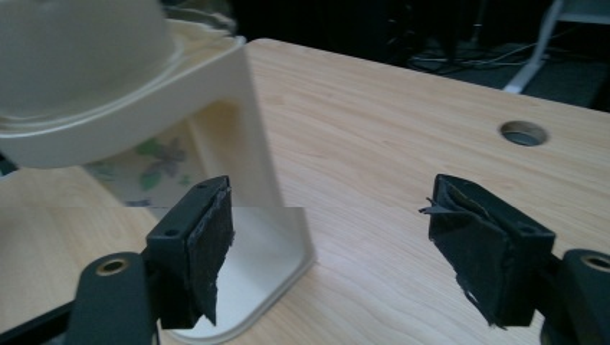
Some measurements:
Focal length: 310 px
(1) between the spot at 236,79 and the spot at 32,68 which is further from camera
Solution: The spot at 236,79.
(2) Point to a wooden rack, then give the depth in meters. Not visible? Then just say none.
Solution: none
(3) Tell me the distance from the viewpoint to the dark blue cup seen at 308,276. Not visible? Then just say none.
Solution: none
(4) Out of the spot at 530,299 and the spot at 587,49, which is closer in?
Solution: The spot at 530,299.
